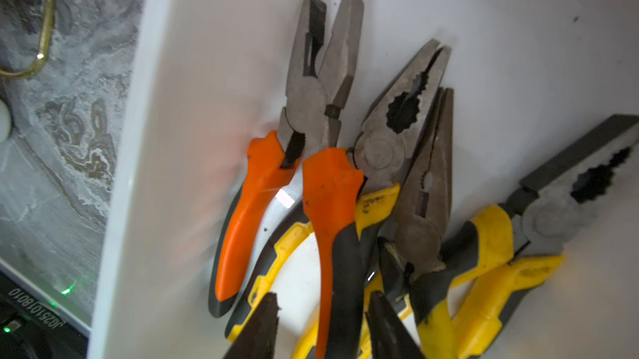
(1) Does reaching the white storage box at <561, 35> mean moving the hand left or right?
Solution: Right.
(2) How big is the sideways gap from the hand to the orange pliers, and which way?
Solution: 5mm to the left.
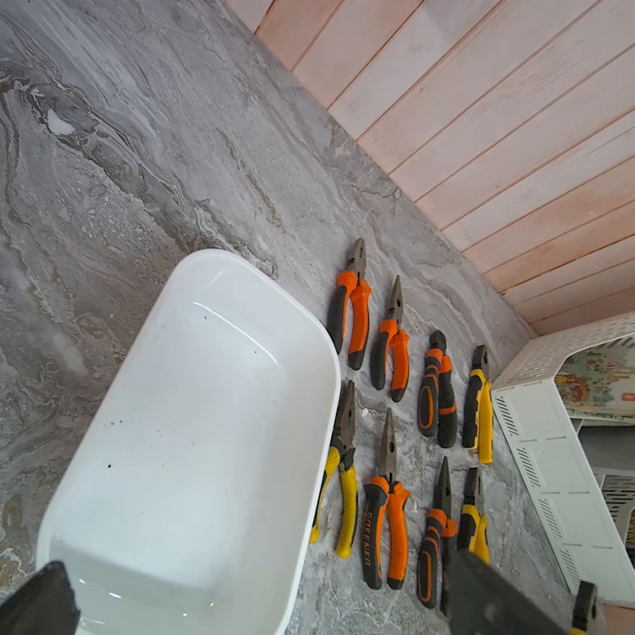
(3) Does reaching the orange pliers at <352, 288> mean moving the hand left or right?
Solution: Right.
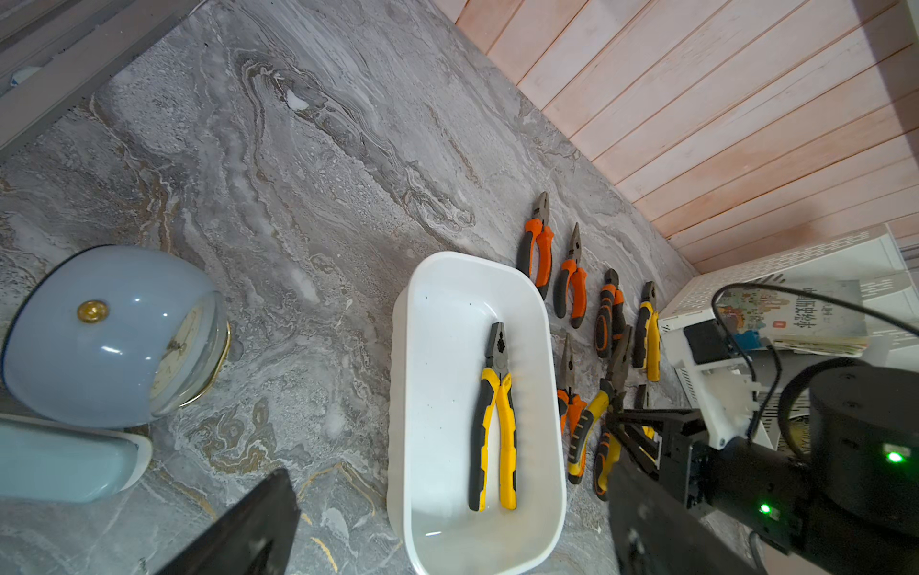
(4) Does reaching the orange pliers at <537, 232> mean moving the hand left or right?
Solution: Right.
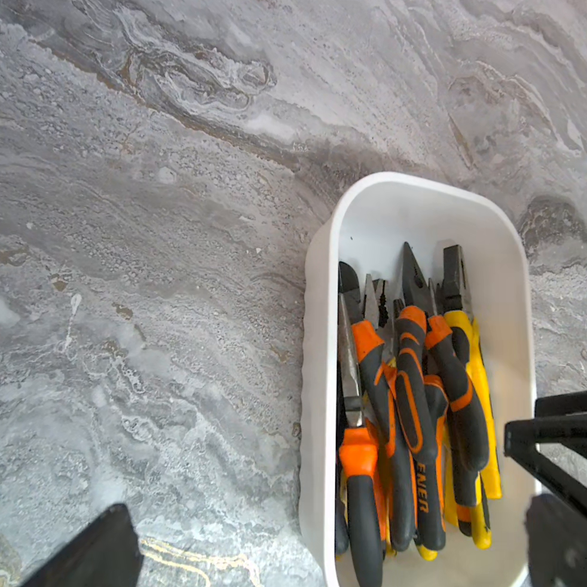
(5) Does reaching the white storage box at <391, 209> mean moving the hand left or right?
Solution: Right.
